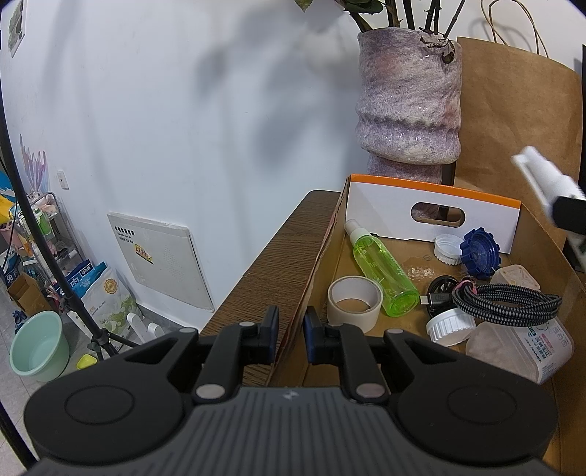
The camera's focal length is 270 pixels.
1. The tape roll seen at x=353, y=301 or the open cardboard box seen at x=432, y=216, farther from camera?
open cardboard box
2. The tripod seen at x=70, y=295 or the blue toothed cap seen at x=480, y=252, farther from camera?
tripod
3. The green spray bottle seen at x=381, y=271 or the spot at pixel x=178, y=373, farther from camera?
green spray bottle seen at x=381, y=271
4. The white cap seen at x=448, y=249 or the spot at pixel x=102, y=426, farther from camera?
white cap seen at x=448, y=249
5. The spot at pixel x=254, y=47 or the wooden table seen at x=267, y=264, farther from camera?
spot at pixel x=254, y=47
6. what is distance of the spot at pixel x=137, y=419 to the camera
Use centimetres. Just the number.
4.3
